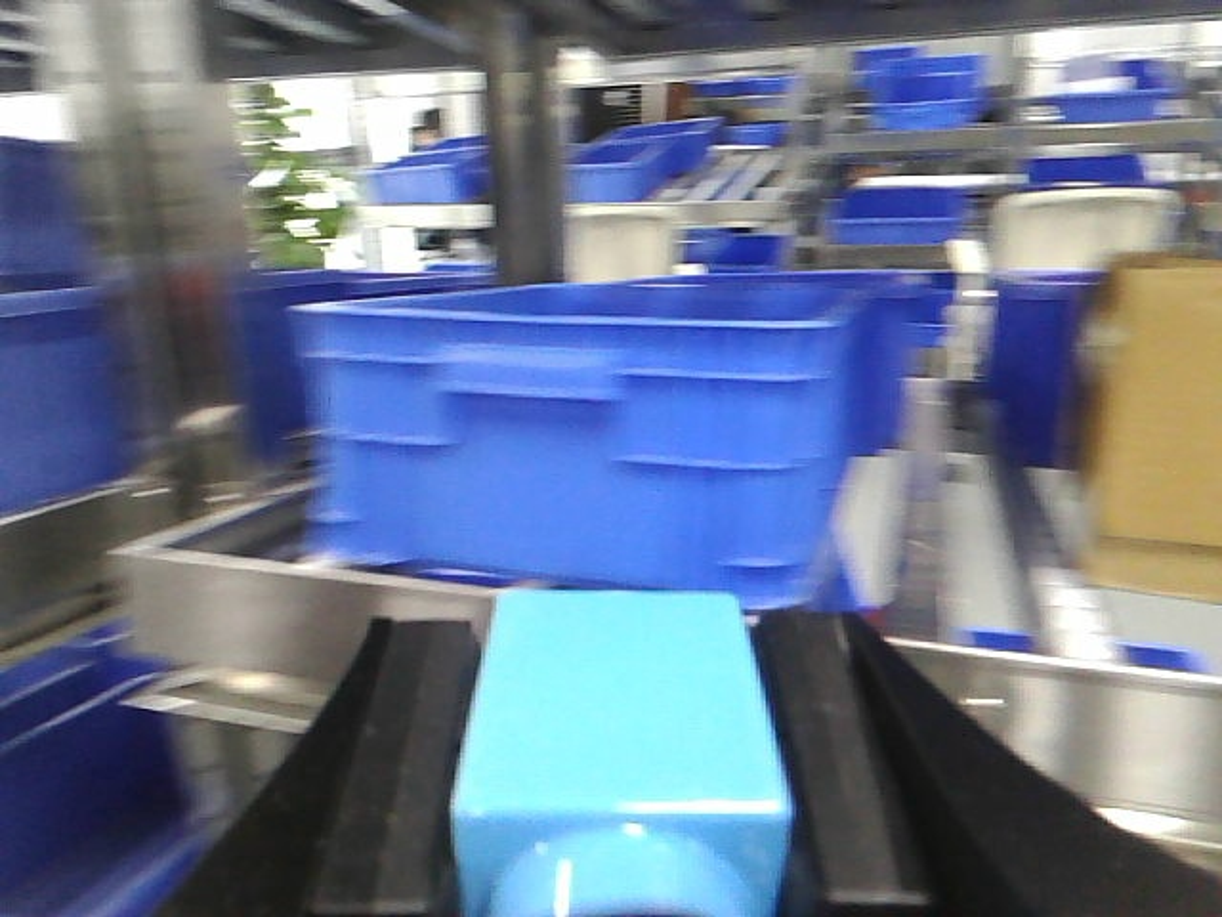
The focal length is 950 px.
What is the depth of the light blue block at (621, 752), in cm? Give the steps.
Real span ≈ 2.8 cm
Edges: (461, 752), (779, 752)
Apparent span = 779 - 461 = 318 px
Distance = focal length · real span / apparent span = 950 · 2.8 / 318 = 8.4 cm
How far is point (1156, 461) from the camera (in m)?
0.503
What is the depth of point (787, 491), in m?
0.512
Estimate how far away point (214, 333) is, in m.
0.661
